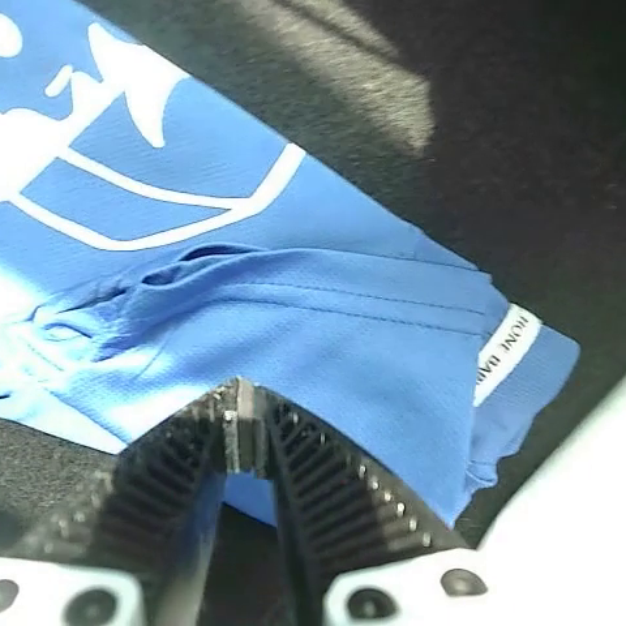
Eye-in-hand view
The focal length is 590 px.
At its longest, the small white label measures roughly 3.2 centimeters.
The real width of the small white label is roughly 1.2 centimeters.
The picture puts the small white label at a depth of 18.7 centimeters.
